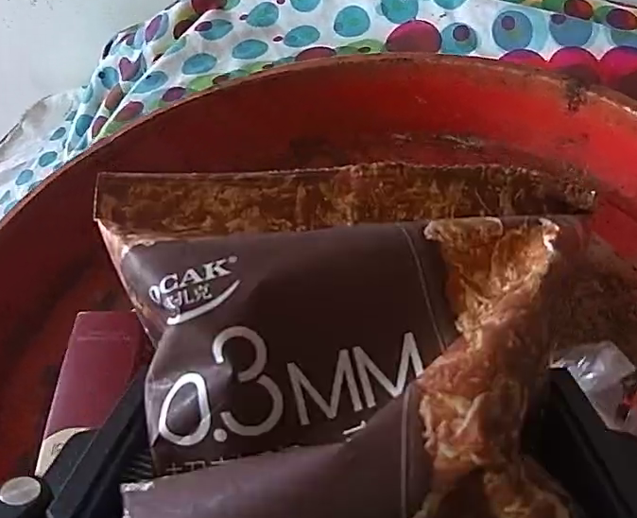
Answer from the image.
Operator: please estimate depth for the surface at (569, 392)
Robot: 3.7 inches
Operator: I'm wondering how far the surface at (199, 405) is from the surface at (378, 257).
Robot: 1.5 inches
Operator: In terms of distance from the camera, does the surface at (199, 405) exceed the surface at (598, 326)? Reply YES or NO.
Robot: NO
Operator: What depth does the camera see the surface at (54, 12) at?
Robot: 22.4 inches
Operator: Relative to the camera, is the surface at (31, 30) farther off than the surface at (378, 257)? Reply YES or NO.
Robot: YES
Operator: what's the real distance the surface at (31, 30) to the surface at (332, 76)
Robot: 20.9 inches
Operator: How far from the camera would you say the surface at (332, 76) is?
Robot: 10.1 inches
